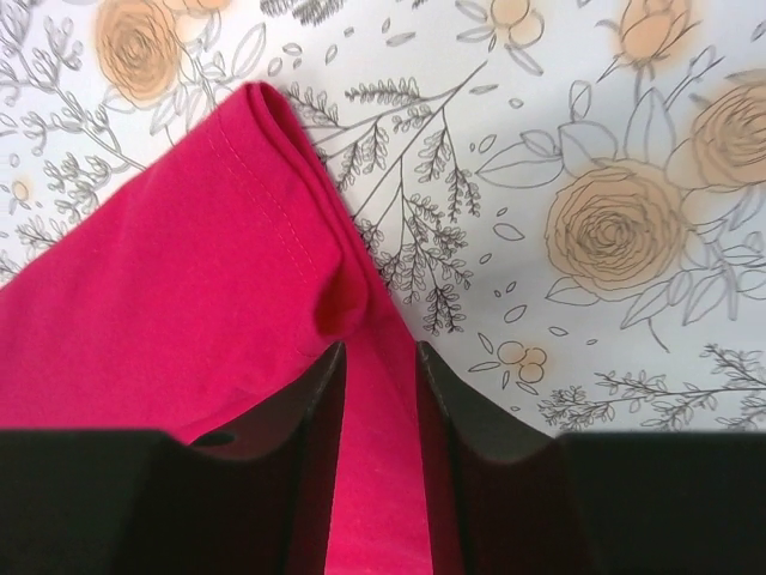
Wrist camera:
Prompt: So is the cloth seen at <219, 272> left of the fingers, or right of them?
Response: left

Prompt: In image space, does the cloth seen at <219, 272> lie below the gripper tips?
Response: no

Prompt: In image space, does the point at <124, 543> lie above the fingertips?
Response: no

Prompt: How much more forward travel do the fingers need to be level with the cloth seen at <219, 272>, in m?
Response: 0.043m

